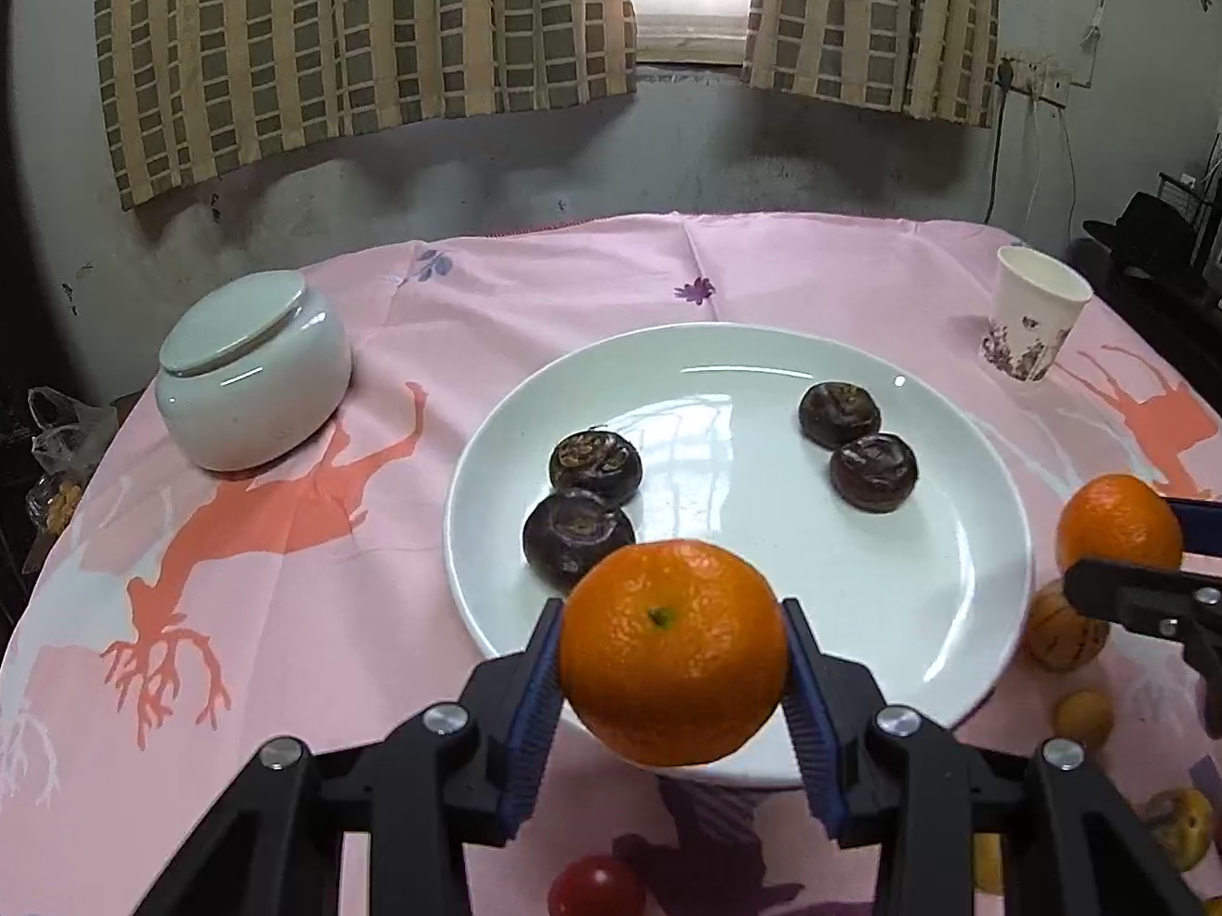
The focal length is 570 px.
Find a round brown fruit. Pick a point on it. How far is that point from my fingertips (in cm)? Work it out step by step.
Where the fingertips would meet: pixel (667, 614), depth ≈ 13.1 cm
Round brown fruit: pixel (574, 532), depth ≈ 22.0 cm
Forward = object depth - fingertip depth = 22.0 - 13.1 = 8.9 cm
Right of the fingertips ≈ -3.7 cm
Down from the fingertips ≈ -0.9 cm
Distance = √(forward² + right² + down²) = √(8.9² + (-3.7)² + (-0.9)²) = 9.7 cm
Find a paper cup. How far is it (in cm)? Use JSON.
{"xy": [1039, 293], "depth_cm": 28.9}
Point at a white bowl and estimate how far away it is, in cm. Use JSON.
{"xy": [253, 368], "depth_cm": 24.8}
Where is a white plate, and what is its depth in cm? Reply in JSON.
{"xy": [920, 590], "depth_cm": 22.8}
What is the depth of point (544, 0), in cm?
57.2
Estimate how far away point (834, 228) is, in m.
0.50
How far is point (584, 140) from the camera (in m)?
0.82
